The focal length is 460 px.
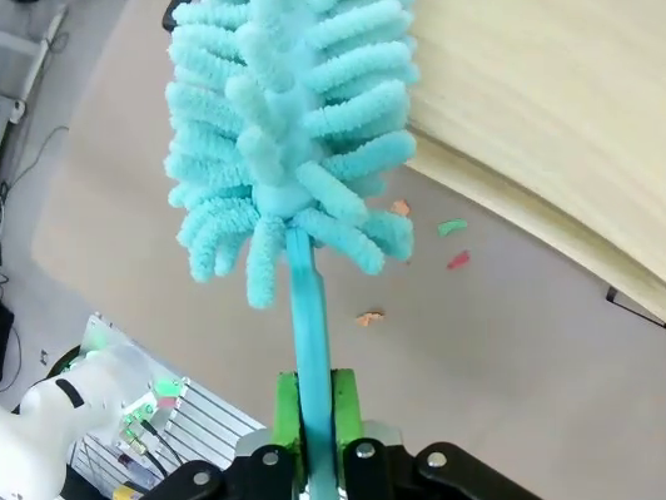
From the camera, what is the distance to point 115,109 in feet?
1.779

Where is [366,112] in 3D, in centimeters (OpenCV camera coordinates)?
(0.9, -3.4, 11.0)

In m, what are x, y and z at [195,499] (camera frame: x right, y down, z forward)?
(-0.028, 0.051, 0.081)

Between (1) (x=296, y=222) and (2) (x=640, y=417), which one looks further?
(2) (x=640, y=417)

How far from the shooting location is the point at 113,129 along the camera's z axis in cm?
54.7

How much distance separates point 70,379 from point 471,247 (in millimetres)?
626

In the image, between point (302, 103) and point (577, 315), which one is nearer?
point (302, 103)

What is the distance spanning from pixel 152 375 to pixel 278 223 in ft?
2.360

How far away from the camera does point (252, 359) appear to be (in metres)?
0.539

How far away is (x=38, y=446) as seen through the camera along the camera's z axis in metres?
0.475

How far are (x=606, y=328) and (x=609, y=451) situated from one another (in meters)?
0.149

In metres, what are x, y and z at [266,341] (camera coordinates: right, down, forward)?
(-0.079, 0.109, 0.532)

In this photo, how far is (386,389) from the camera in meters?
0.532

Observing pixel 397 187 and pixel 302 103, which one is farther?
pixel 397 187

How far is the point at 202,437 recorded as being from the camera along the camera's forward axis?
0.717 metres

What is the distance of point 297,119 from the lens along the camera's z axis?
0.112 m

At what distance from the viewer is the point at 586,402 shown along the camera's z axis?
1.448 feet

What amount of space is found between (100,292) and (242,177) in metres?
0.556

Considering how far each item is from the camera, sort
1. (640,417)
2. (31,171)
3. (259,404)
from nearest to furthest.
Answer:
(640,417)
(259,404)
(31,171)

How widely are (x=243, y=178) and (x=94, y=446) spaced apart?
34.97 inches

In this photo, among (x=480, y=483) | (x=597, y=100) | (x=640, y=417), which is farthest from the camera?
(x=640, y=417)

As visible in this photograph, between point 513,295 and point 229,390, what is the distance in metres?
0.361

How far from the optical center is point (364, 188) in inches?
4.77
